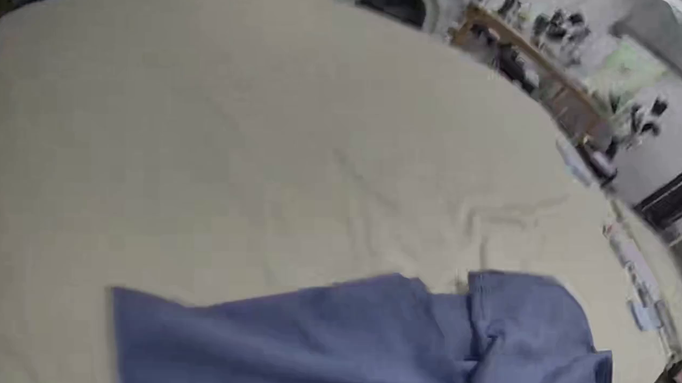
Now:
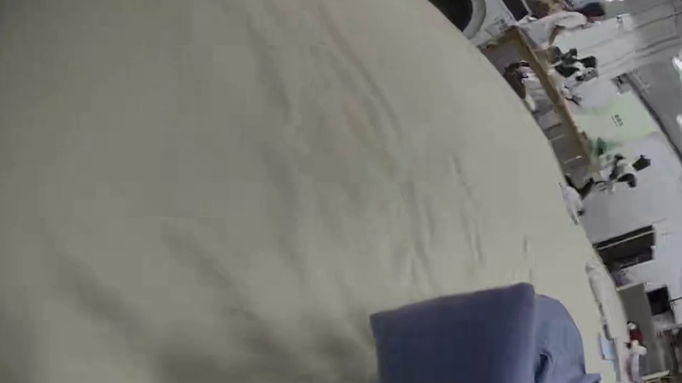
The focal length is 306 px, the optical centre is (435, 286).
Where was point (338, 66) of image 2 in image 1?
[198, 112]
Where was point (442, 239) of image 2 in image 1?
[309, 240]
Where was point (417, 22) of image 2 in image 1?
[333, 30]
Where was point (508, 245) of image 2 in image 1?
[443, 223]
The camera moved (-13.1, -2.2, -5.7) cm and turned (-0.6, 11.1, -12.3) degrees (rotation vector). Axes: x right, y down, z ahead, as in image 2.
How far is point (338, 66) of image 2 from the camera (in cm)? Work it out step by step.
In image 1: (198, 112)
Lens distortion: too large to triangulate
Depth by eye ~ 21.0 cm
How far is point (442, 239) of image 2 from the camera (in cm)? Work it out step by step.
In image 1: (309, 240)
Lens distortion: too large to triangulate
Depth by eye ~ 25.2 cm
